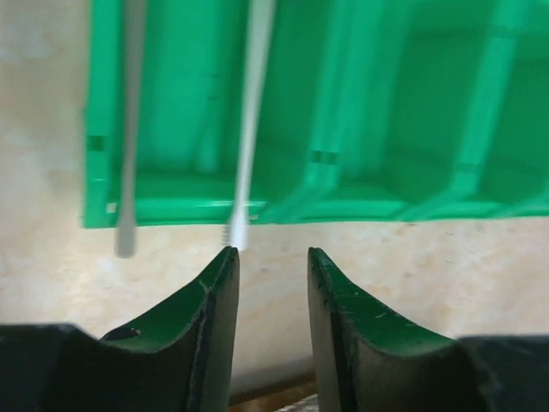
From the viewpoint of this photo, point (x=477, y=379) is 31 mm away.
The Euclidean distance from point (x=141, y=138) to point (x=348, y=145) measures 160 mm.
The Euclidean distance from point (x=336, y=9) to point (x=477, y=379) measures 204 mm.
Of the two, point (x=141, y=138) and point (x=348, y=145), the farther is point (x=348, y=145).
